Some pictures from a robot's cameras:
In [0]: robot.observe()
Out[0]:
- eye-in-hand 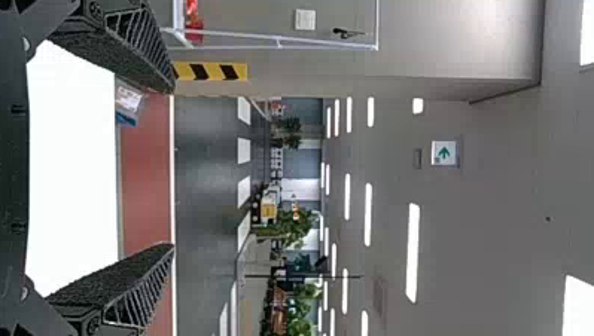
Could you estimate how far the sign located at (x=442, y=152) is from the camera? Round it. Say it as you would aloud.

three hundred centimetres

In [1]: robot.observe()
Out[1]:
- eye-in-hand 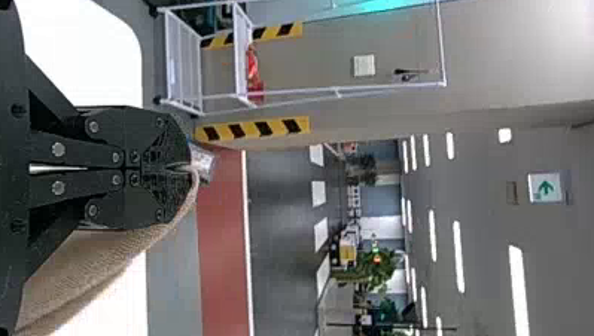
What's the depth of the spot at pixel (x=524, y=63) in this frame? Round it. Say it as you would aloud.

one hundred seventy-six centimetres

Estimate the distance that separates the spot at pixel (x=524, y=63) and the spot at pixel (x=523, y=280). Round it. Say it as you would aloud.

two hundred sixty-five centimetres

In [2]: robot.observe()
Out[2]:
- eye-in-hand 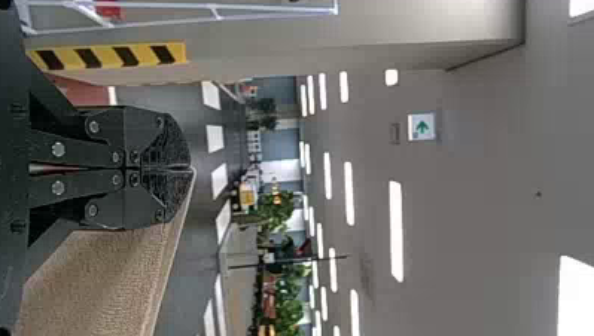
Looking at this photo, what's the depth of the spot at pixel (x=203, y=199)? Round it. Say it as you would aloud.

five hundred forty-six centimetres

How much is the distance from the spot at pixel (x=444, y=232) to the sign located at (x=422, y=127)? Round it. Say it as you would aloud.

ninety-seven centimetres

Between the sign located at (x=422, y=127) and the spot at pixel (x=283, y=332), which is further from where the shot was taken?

the spot at pixel (x=283, y=332)

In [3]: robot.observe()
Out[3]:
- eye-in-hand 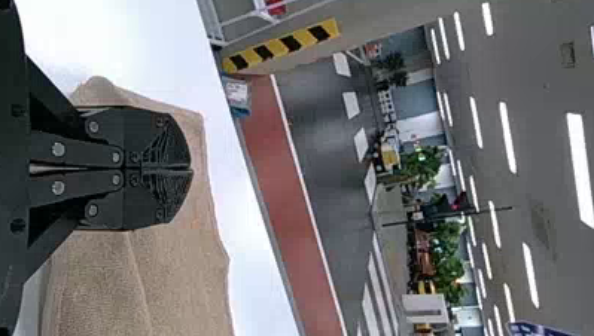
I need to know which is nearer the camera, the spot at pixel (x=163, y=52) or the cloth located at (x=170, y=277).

the cloth located at (x=170, y=277)

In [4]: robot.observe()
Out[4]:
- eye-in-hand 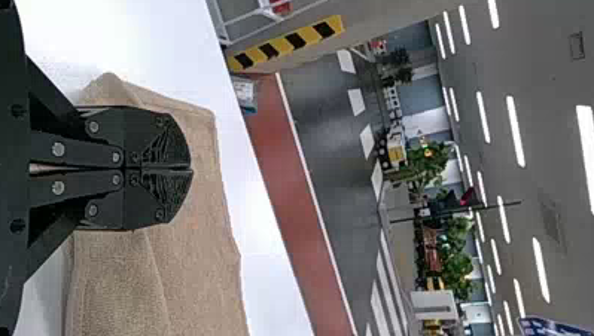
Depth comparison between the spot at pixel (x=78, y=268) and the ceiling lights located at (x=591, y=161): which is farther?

the ceiling lights located at (x=591, y=161)

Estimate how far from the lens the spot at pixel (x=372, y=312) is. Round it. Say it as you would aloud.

four hundred thirty-seven centimetres

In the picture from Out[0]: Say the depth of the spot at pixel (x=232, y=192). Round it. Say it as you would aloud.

six hundred ten centimetres

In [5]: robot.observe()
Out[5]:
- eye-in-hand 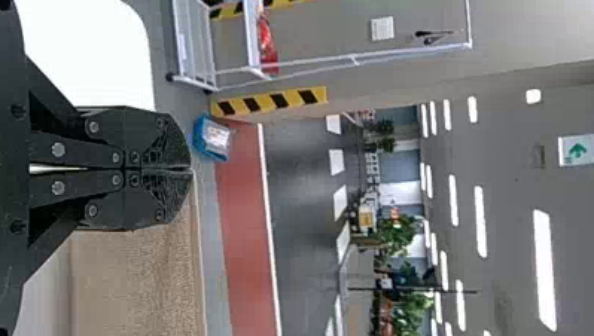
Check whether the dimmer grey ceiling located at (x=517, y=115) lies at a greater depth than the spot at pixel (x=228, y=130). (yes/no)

yes

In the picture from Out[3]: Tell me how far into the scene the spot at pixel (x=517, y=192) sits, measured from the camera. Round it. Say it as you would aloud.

five hundred eighty-three centimetres

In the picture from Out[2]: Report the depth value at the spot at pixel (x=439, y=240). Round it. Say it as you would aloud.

two hundred ninety-seven centimetres

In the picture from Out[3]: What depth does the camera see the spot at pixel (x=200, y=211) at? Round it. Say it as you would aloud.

thirty-eight centimetres

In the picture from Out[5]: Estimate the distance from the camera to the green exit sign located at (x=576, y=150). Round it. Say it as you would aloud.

two hundred thirty-nine centimetres

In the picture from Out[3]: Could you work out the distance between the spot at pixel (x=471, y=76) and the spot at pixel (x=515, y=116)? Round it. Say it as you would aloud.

two hundred eighty centimetres

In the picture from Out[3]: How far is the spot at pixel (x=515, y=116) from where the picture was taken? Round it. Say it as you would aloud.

five hundred six centimetres

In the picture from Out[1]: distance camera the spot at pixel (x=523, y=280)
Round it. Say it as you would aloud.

three hundred thirty-six centimetres

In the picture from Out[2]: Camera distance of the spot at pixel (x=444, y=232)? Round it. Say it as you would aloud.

two hundred eighty-eight centimetres

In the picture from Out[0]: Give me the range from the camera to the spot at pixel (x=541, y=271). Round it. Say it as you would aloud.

two hundred three centimetres

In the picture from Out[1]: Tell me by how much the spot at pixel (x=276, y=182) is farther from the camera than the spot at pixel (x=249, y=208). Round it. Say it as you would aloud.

ninety-eight centimetres

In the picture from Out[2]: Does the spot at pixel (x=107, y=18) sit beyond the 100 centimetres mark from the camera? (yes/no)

yes

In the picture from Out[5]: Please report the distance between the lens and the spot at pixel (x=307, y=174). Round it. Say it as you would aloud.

four hundred seventy-six centimetres

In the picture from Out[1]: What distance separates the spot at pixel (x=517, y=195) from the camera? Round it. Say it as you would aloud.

three hundred forty centimetres

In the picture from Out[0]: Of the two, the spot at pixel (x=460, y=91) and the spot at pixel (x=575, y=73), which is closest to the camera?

the spot at pixel (x=575, y=73)

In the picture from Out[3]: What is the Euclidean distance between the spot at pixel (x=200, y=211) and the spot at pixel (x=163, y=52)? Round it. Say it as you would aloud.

twenty-one centimetres

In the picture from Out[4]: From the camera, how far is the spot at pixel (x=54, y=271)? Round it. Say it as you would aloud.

twenty-two centimetres

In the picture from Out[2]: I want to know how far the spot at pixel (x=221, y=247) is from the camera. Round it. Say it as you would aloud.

six hundred forty-six centimetres

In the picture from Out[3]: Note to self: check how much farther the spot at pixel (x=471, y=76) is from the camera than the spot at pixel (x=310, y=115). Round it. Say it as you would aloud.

three hundred forty-seven centimetres

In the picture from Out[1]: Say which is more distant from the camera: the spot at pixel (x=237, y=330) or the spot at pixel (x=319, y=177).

the spot at pixel (x=319, y=177)

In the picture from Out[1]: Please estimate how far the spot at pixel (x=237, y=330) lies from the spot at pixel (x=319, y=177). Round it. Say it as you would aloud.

five hundred twenty centimetres

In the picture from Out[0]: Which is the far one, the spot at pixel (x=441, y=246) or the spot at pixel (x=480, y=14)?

the spot at pixel (x=441, y=246)

